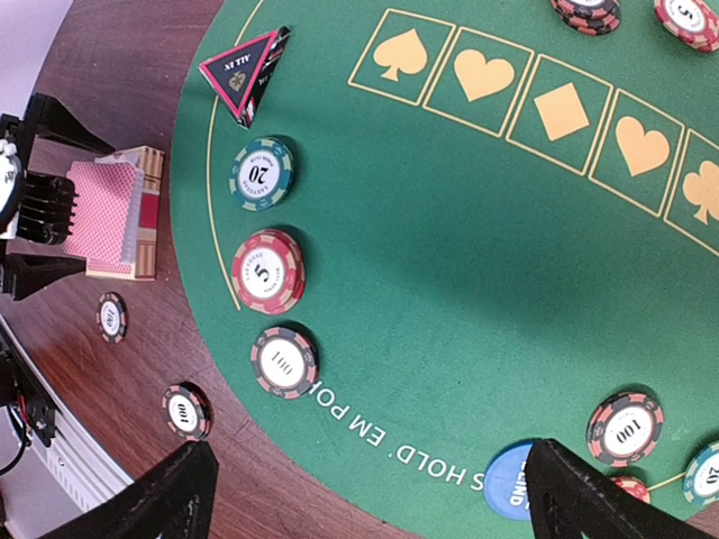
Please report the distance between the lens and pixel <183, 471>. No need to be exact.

Depth: 8 cm.

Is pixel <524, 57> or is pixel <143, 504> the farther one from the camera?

Pixel <524, 57>, it's more distant.

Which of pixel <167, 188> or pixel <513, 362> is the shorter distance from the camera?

Going with pixel <513, 362>.

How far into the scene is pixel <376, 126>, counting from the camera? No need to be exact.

19 cm from the camera.

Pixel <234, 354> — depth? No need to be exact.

Roughly 21 cm.

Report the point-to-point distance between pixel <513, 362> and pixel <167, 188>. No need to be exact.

My estimate is 24 cm.

